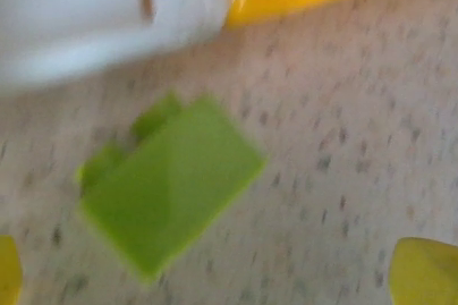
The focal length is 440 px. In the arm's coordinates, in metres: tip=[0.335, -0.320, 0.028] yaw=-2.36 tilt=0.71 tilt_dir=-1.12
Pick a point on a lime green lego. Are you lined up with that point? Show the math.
Lime green lego: at (153, 197)
Where the gripper would land if it went straight down: (185, 249)
Offset right in the picture ≈ -0.013 m
Offset up in the picture ≈ 0.013 m
Picture right, in the arm's axes = (cos(yaw), sin(yaw)) = (cos(-2.36), sin(-2.36)) = (-0.710, -0.704)
Picture up, in the arm's axes = (-sin(yaw), cos(yaw)) = (0.704, -0.710)
Move = offset right × picture right + offset up × picture up = -0.013 × (-0.710, -0.704) + 0.013 × (0.704, -0.710) = (0.018, 0.000) m
Target = tip + move = (0.335, -0.320) + (0.018, 0.000) = (0.353, -0.320) m
Distance to move = √(0.018² + 0.000²) = 0.018 m
Lined up (within 0.02 m)? 0.018 < 0.02, so yes
